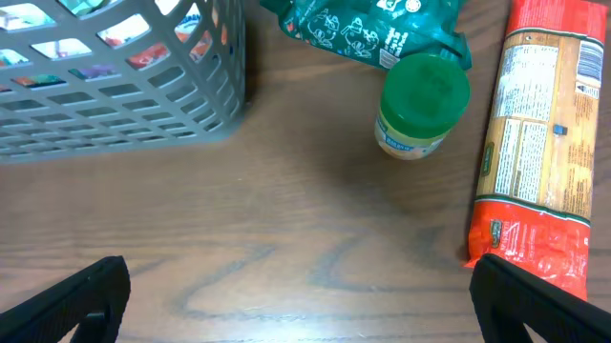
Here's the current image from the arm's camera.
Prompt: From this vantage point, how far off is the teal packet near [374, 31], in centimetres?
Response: roughly 28.6 cm

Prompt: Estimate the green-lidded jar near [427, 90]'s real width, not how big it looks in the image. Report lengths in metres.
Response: roughly 0.060 m

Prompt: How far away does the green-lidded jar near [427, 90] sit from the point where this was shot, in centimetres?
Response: roughly 24.0 cm

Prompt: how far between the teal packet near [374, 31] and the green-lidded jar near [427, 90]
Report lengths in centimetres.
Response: roughly 8.7 cm

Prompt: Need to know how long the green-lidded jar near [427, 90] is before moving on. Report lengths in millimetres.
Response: roughly 93 mm

